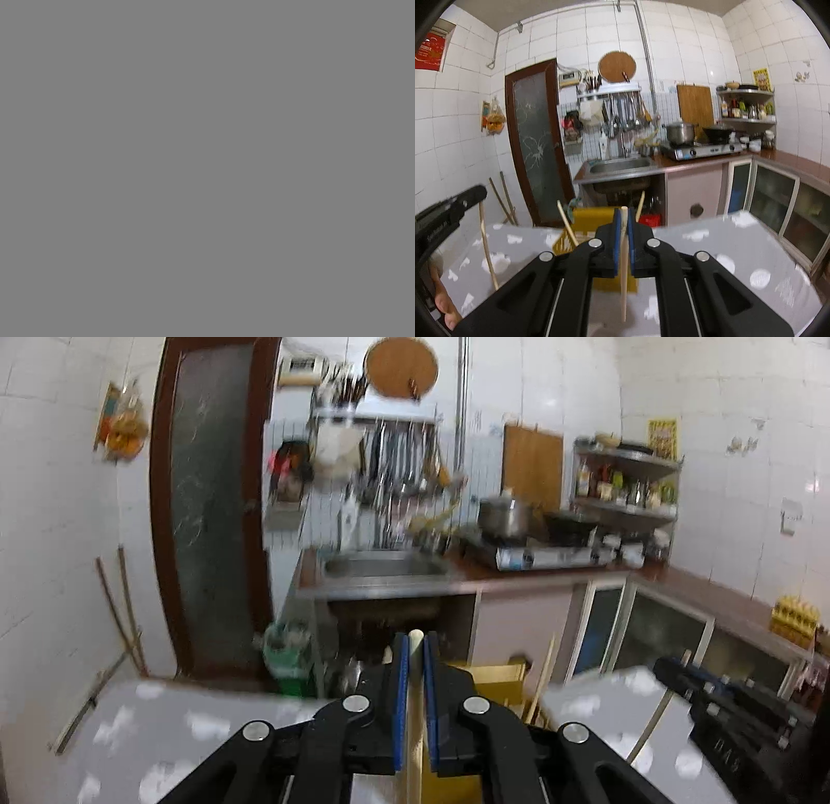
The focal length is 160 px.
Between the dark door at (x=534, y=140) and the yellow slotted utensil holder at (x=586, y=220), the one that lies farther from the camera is the dark door.
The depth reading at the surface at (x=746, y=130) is 1542 mm.
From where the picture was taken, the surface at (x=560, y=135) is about 1467 mm away.
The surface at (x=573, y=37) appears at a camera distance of 1185 mm.
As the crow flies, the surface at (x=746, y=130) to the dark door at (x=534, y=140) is 2489 mm.
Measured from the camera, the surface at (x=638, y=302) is 233 mm away.
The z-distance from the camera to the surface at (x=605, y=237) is 87 mm.
